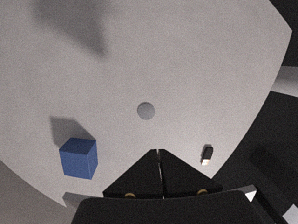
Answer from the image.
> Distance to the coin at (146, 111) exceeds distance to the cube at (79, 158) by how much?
3.4 cm.
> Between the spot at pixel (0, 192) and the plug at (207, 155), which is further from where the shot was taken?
The spot at pixel (0, 192).
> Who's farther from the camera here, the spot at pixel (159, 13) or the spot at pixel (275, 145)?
The spot at pixel (275, 145).
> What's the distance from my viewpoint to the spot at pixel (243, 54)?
20.1 cm.
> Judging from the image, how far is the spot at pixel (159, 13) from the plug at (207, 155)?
23.9 cm.
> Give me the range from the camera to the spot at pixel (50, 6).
16.4 cm.
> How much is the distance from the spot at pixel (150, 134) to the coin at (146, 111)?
3.7 cm.
